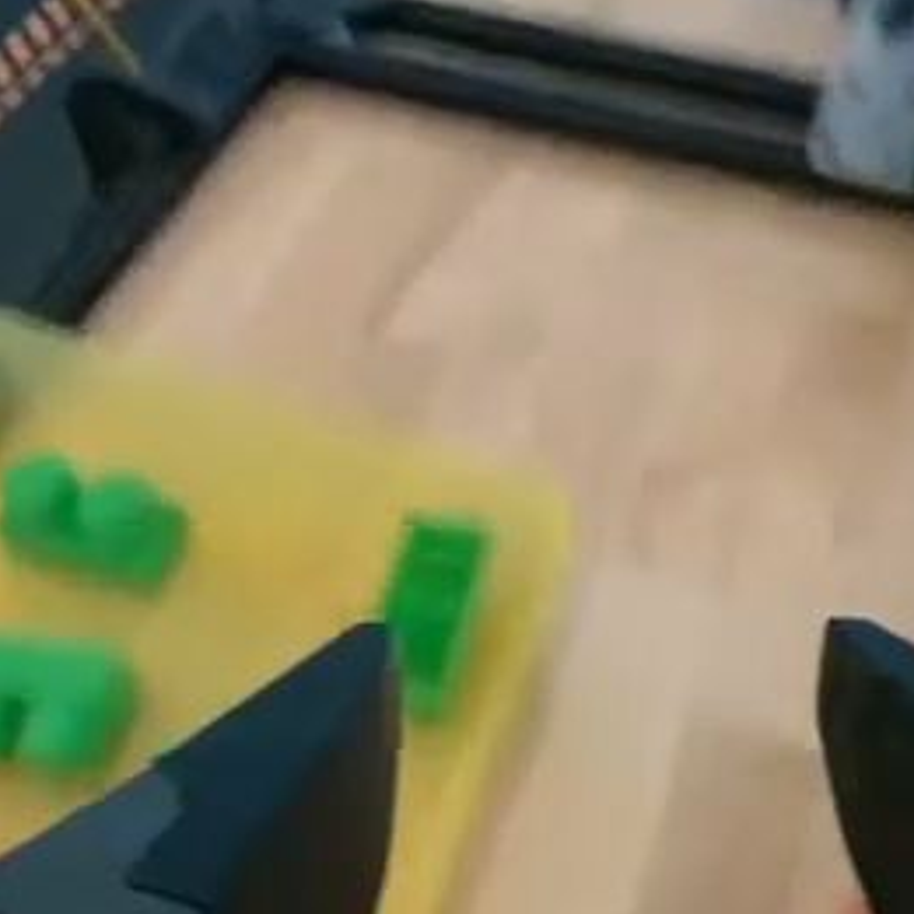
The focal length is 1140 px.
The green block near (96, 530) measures 0.034 m across.
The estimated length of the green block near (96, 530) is 0.068 m.
